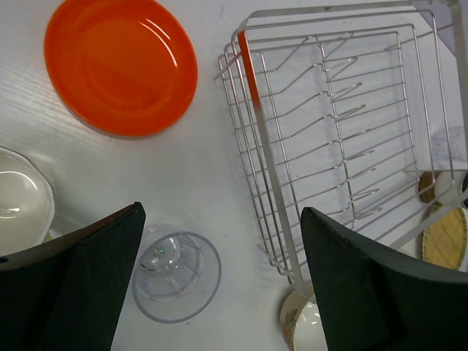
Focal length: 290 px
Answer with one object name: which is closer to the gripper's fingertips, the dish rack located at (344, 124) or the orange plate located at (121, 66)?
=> the orange plate
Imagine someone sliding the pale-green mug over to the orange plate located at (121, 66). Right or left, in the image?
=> right
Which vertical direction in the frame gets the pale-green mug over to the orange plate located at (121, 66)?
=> up
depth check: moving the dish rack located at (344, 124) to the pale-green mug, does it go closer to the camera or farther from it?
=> closer
